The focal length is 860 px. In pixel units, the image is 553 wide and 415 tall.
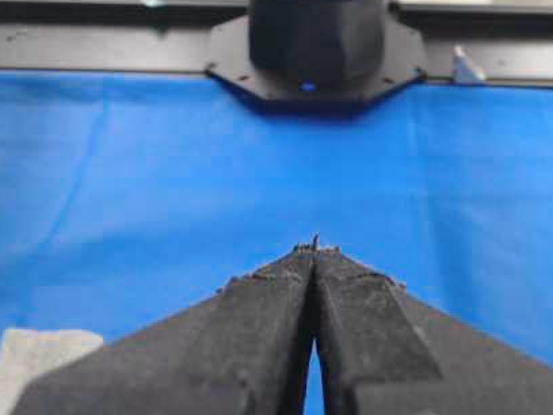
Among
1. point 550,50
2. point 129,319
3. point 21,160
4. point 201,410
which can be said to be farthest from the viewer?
point 550,50

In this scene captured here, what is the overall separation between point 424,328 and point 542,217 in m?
0.55

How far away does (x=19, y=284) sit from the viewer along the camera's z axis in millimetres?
574

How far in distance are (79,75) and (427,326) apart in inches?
29.61

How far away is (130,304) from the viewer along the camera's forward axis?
0.56 meters

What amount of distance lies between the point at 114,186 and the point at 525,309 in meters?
0.32

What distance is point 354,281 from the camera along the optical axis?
136 millimetres

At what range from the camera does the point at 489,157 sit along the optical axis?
27.79 inches

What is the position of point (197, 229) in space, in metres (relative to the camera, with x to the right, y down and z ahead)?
(-0.057, 0.016, 0.624)

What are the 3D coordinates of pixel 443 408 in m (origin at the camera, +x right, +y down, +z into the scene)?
(0.017, 0.021, 0.088)

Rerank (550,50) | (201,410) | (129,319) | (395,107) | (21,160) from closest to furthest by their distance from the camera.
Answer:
(201,410) < (129,319) < (21,160) < (395,107) < (550,50)

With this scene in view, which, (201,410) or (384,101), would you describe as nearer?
(201,410)

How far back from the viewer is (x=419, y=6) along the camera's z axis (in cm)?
94.6

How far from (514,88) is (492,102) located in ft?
0.13

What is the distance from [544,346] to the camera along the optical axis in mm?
521

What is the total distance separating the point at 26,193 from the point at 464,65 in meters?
0.41

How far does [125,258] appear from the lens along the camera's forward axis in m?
0.60

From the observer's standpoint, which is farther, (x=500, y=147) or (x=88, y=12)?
(x=88, y=12)

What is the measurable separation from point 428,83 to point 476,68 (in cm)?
4.6

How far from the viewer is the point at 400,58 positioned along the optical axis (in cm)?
81.3

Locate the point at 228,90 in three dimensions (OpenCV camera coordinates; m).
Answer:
(-0.044, -0.107, 0.792)

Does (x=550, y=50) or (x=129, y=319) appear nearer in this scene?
(x=129, y=319)

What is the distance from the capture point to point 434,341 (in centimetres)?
10.6
